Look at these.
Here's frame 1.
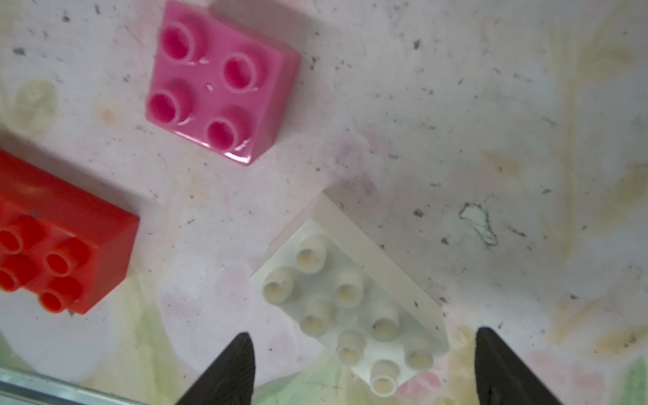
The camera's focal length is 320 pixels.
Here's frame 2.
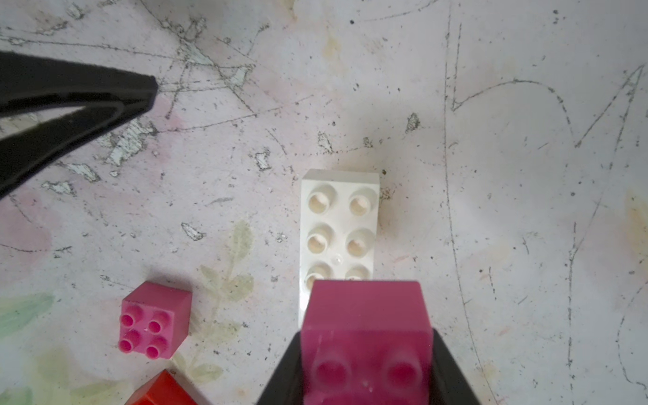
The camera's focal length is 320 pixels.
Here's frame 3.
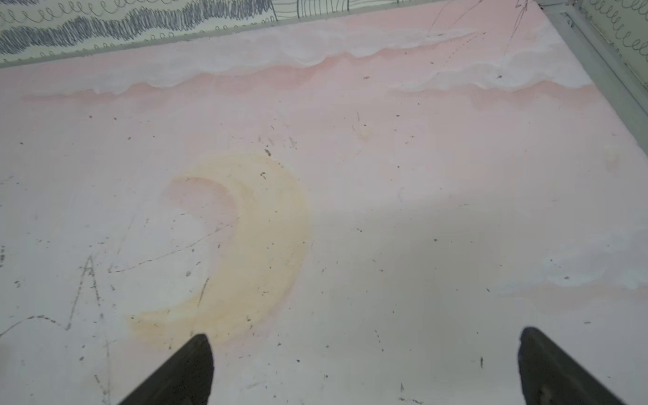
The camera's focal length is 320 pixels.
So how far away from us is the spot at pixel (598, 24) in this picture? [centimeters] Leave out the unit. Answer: 34.5
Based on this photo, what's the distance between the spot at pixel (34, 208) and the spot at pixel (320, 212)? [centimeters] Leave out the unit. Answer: 25.8
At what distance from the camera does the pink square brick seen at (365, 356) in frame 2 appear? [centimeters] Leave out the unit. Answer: 7.9
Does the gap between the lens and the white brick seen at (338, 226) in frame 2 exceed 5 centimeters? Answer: Yes.
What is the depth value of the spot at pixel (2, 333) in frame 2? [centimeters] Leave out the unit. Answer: 25.1
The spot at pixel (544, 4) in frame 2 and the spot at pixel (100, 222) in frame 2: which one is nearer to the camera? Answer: spot at pixel (544, 4) in frame 2
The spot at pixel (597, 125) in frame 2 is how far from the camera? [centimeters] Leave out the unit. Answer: 15.3
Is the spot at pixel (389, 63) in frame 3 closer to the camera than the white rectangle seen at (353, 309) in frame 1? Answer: No.
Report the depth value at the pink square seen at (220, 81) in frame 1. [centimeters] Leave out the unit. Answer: 8.5
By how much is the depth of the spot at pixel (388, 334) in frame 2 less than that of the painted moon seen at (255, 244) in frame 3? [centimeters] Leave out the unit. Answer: 17.4
